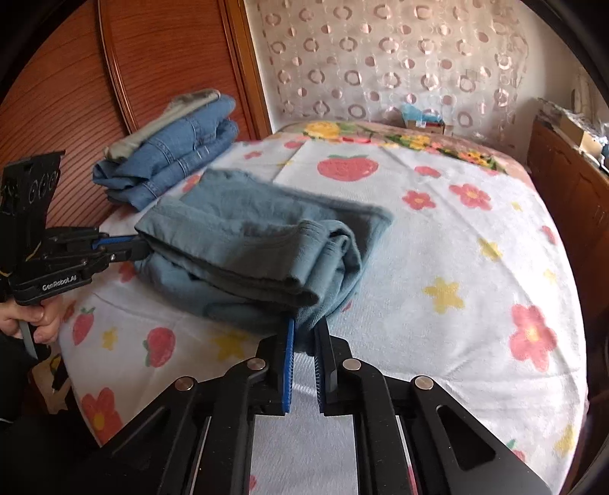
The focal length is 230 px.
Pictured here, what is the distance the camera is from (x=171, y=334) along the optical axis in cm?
16.6

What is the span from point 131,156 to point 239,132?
1071mm

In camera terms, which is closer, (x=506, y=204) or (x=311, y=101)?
(x=506, y=204)

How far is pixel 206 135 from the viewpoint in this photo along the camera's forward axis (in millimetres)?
381

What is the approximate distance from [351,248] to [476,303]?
0.107 meters

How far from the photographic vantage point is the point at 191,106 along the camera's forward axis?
13.61 inches

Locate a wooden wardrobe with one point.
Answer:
(114, 76)

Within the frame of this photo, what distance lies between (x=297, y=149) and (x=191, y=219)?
25.4 centimetres

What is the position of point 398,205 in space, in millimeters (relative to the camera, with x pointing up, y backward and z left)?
(53, -233, -97)

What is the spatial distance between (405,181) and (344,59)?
1.998 meters

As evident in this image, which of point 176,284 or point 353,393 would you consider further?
point 176,284

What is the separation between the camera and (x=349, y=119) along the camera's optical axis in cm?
189.3

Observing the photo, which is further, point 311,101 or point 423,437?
point 311,101

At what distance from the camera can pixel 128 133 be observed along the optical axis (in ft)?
2.275

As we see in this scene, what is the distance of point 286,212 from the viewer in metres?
0.227

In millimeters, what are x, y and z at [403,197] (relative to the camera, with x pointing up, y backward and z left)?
(65, -242, -108)

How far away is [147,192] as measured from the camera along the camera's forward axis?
323 millimetres

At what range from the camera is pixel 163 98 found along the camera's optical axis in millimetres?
732

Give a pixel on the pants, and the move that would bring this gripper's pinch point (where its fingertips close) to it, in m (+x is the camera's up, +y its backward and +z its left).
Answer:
(247, 236), offset (0.051, -0.041, 0.043)
